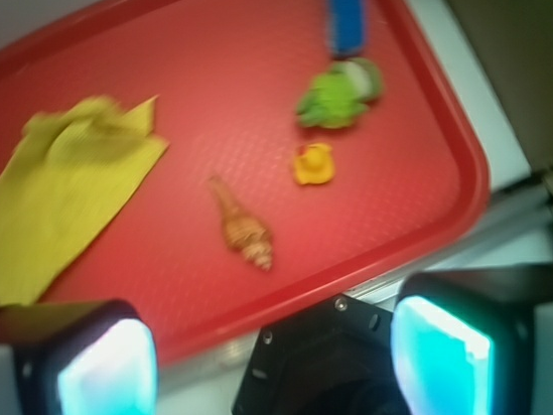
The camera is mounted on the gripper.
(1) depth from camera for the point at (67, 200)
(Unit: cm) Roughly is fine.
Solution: 26
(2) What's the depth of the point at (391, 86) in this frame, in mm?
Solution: 281
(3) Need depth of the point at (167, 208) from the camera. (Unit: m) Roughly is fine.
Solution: 0.27
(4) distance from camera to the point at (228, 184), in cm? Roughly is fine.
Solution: 27
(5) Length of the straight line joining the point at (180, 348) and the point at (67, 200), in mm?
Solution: 148
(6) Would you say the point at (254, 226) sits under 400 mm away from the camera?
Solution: yep
